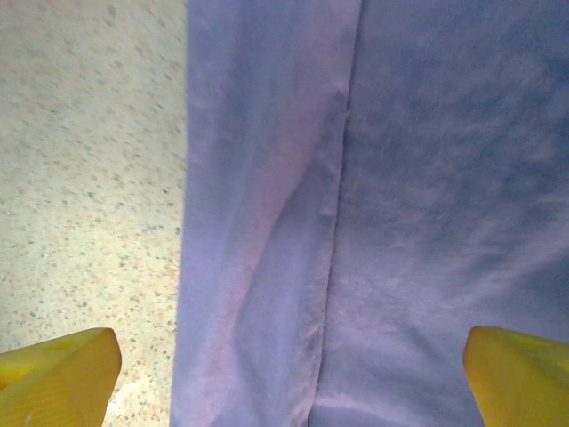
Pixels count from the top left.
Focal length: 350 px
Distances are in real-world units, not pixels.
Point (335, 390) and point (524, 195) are 4 inches apart.
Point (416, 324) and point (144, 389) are 7 inches apart.
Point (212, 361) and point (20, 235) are 8 inches apart.
